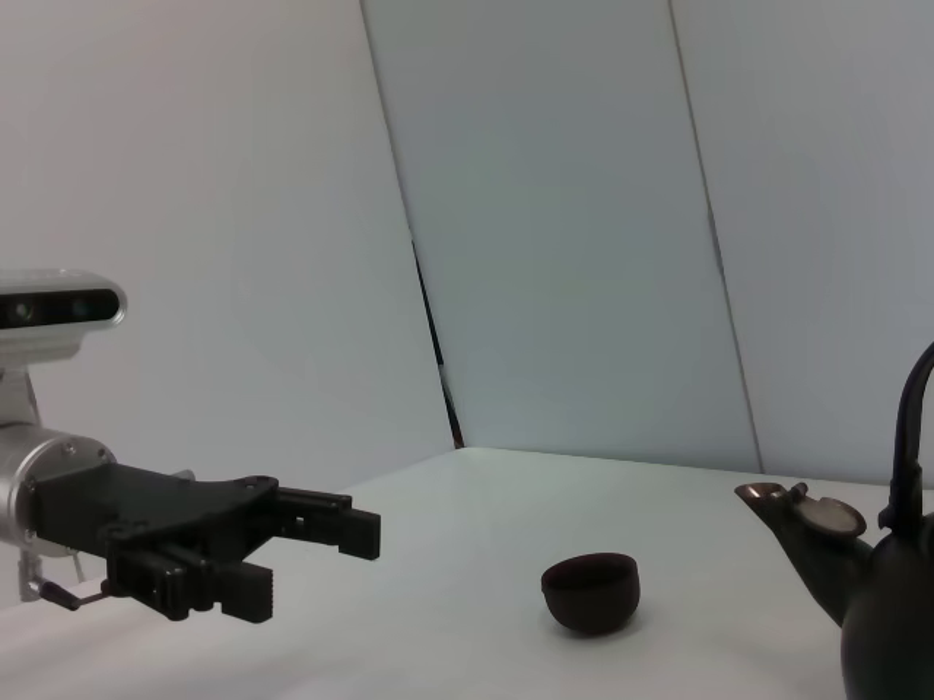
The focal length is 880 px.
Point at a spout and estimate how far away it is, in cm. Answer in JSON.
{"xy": [828, 557], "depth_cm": 31.8}
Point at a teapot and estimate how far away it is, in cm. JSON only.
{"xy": [873, 591], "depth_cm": 29.2}
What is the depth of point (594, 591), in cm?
45.2
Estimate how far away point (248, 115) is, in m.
0.875
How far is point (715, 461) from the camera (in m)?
0.726
